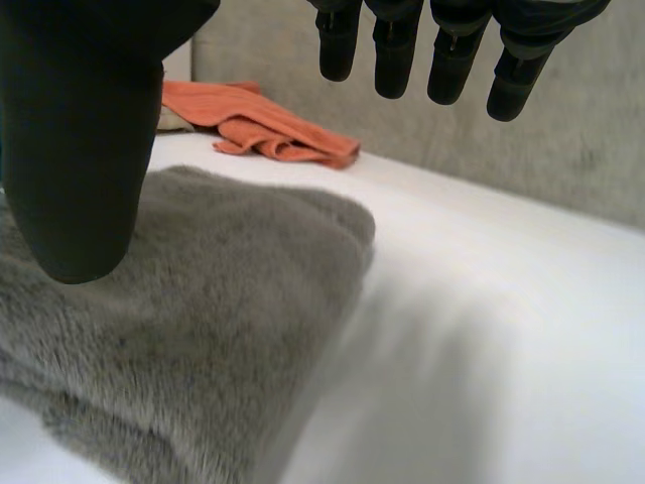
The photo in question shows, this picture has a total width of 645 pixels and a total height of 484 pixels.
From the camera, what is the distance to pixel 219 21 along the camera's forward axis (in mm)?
849

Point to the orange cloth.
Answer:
[262, 126]

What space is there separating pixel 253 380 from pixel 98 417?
2.14 inches

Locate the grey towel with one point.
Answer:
(203,303)

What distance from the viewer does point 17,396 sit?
0.15 metres

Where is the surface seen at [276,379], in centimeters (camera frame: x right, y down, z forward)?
(-1.5, 5.2, 14.5)

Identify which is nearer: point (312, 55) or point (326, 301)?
point (326, 301)

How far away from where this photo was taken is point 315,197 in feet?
0.96

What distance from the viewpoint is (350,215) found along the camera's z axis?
28.8 cm

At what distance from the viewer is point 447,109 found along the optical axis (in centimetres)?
61.8

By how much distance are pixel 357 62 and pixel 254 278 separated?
614 millimetres

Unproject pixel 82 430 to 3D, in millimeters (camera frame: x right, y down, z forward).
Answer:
(-82, 67, 137)

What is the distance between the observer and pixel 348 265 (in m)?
0.23

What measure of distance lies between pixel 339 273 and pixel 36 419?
14.5 cm

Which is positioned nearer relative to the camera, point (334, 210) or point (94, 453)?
point (94, 453)

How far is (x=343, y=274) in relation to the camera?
0.724 ft

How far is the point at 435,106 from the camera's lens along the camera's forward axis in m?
0.63

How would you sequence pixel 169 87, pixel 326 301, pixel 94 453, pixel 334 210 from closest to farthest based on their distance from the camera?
pixel 94 453, pixel 326 301, pixel 334 210, pixel 169 87

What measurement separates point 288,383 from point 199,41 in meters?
0.94
